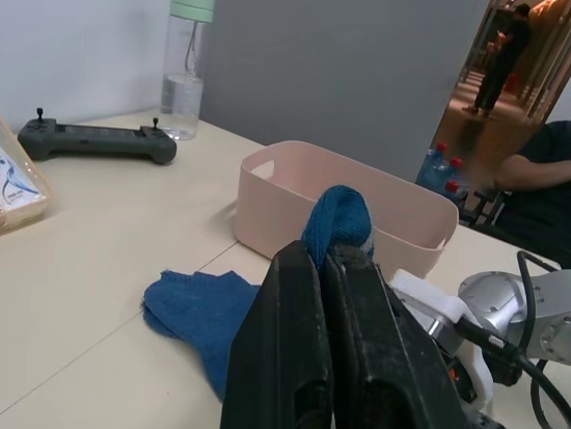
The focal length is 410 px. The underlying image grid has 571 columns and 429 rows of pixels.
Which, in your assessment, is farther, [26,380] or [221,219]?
[221,219]

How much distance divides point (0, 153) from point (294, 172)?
35.5cm

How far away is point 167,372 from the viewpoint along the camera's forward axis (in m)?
0.317

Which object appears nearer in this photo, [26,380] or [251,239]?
[26,380]

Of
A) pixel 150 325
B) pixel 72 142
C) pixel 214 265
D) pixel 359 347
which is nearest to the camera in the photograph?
pixel 359 347

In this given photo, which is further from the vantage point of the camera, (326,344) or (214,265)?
(214,265)

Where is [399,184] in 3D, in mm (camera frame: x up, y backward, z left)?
(38, -526, -143)

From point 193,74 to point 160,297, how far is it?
0.491 meters

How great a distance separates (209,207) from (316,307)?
19.78 inches

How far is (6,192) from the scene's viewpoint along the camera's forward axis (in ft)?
1.383

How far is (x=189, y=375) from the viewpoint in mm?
320

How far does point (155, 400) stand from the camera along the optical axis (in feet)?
0.967

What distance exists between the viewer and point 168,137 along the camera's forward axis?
2.115ft

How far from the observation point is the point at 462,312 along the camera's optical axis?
10.47 inches

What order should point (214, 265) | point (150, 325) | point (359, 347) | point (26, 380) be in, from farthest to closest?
point (214, 265)
point (150, 325)
point (26, 380)
point (359, 347)

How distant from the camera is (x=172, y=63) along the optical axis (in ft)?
2.323

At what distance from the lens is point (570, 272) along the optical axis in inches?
12.21

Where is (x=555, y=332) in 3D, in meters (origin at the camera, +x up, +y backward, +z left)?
(-0.082, -0.290, -0.188)

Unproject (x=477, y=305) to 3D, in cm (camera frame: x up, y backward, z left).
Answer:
(-6.8, -30.9, -14.2)

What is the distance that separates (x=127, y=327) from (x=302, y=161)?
329 mm

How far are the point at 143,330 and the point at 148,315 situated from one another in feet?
0.051

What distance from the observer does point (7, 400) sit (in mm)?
269

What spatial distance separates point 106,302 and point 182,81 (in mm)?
466
